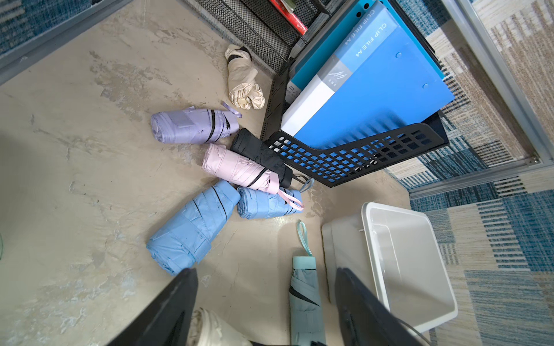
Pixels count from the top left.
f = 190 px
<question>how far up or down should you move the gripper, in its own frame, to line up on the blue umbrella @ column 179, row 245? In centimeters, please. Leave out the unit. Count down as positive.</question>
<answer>13.3</answer>
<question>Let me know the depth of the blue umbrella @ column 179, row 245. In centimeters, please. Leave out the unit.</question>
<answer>28.1</answer>
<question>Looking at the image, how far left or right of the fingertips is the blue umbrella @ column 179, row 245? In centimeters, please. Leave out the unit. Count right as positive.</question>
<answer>-12.8</answer>
